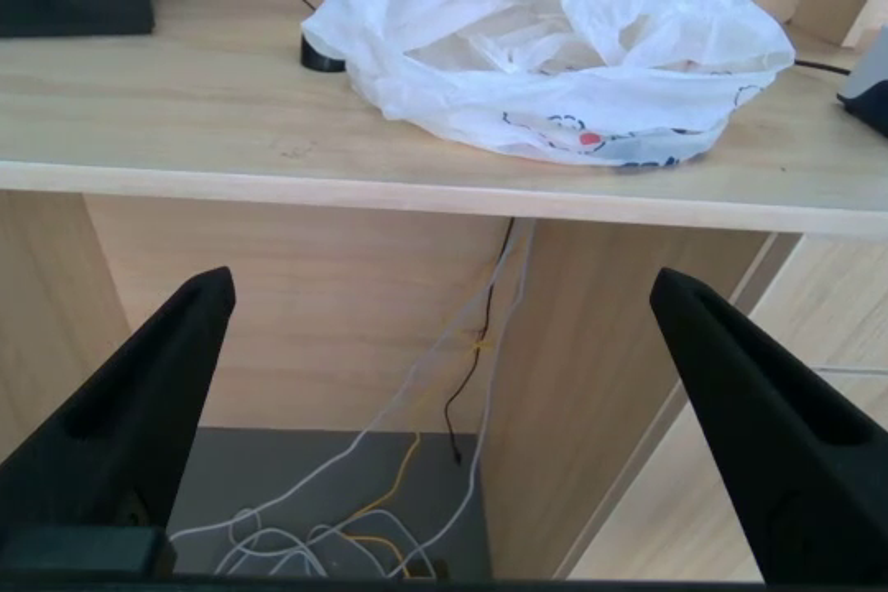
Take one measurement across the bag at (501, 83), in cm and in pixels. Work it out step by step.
True size ≈ 29.0 cm
Endpoints: (352, 83), (770, 83)
Size in the image = 770 − 352 = 418 px
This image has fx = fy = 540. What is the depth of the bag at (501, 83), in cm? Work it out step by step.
Depth = focal length × true size ÷ size in the image = 540 × 29.0 ÷ 418 = 37.5 cm
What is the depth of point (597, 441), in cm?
63.8
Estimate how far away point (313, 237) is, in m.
0.90
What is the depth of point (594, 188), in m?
0.35
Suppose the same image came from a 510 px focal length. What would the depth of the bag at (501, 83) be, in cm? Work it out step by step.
Depth = focal length × true size ÷ size in the image = 510 × 29.0 ÷ 418 = 35.4 cm
